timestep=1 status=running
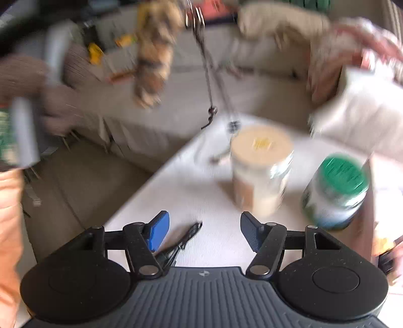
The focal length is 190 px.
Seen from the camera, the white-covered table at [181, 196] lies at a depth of 291 millimeters.
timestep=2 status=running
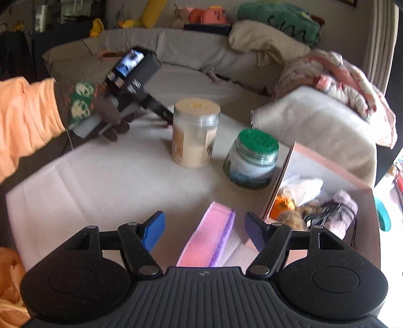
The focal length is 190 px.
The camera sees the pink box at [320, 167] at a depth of 301 millimeters.
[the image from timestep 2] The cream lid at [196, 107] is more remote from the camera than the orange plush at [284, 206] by 38 millimeters.
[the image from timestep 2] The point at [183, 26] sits 1029 millimeters from the camera.
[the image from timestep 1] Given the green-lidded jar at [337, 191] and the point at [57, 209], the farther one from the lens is the point at [57, 209].
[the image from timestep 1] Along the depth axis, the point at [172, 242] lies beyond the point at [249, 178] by 47 millimeters.
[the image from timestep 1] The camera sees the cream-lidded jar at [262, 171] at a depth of 174 millimeters.
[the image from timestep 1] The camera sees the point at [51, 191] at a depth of 1208 millimeters.
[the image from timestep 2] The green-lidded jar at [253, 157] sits 255 millimeters from the camera.
